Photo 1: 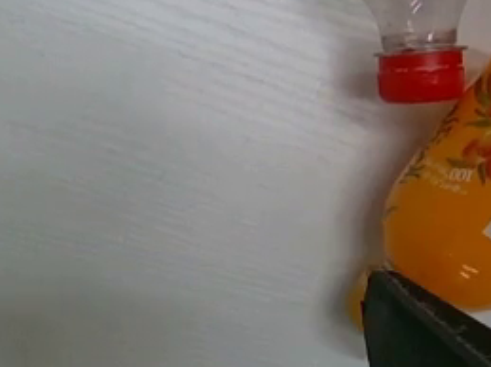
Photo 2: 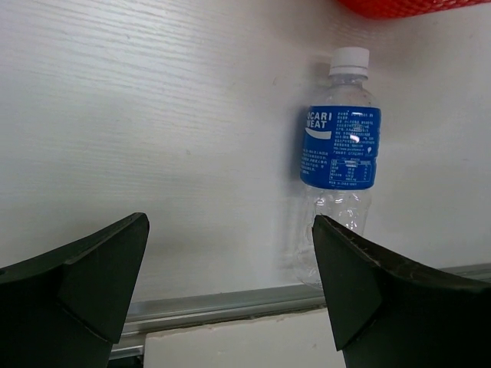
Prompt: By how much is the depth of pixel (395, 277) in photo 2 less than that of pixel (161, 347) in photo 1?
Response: 23.3 centimeters

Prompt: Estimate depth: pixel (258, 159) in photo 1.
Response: 30.0 centimeters

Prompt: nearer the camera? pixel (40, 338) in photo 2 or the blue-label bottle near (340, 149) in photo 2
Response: pixel (40, 338) in photo 2

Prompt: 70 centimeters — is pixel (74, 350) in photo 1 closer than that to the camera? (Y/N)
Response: Y

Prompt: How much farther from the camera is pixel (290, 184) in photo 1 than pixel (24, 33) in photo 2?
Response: 11.7 centimeters

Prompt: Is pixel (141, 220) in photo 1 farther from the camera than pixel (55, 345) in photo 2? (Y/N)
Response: Y

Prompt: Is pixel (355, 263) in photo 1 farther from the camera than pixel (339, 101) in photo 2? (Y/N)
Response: Y

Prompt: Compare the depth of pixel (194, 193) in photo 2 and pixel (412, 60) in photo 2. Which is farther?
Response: pixel (412, 60) in photo 2

